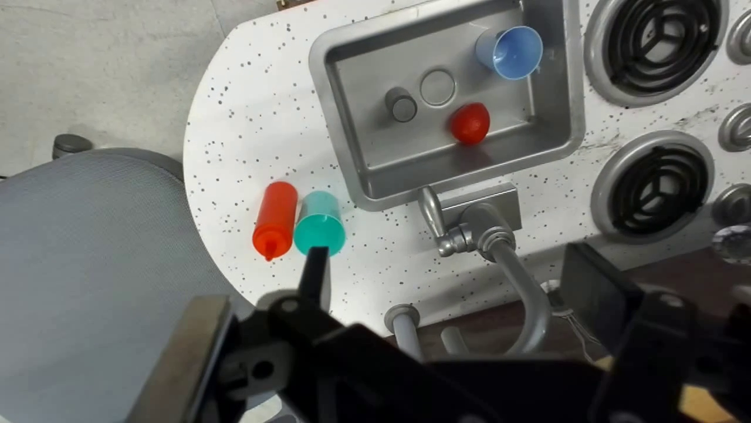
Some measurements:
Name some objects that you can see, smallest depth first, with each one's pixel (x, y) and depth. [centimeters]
- red squeeze bottle: [273, 233]; 35.5 cm
- teal plastic cup: [320, 224]; 38.4 cm
- black coil burner: [653, 47]; 40.2 cm
- blue plastic cup: [513, 53]; 40.5 cm
- metal faucet: [480, 227]; 41.9 cm
- red toy tomato: [470, 124]; 46.4 cm
- black coil burner: [667, 184]; 46.6 cm
- metal sink: [389, 86]; 47.1 cm
- gray chair: [102, 252]; 54.8 cm

